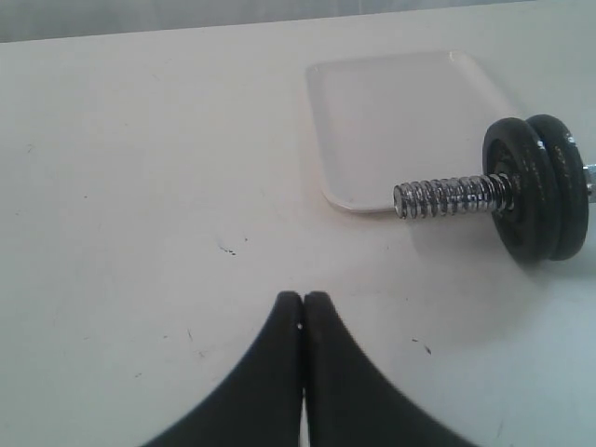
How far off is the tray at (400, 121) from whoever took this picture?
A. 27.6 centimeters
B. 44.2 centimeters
B. 44.2 centimeters
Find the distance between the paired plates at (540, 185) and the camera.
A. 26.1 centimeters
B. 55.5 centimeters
A. 26.1 centimeters
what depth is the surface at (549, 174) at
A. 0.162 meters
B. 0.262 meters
B. 0.262 meters
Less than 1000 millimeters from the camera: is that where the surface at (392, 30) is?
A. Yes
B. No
A. Yes
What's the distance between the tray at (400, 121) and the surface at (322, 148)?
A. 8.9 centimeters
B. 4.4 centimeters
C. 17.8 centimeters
A. 8.9 centimeters
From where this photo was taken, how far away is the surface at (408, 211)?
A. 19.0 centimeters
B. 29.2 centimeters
B. 29.2 centimeters
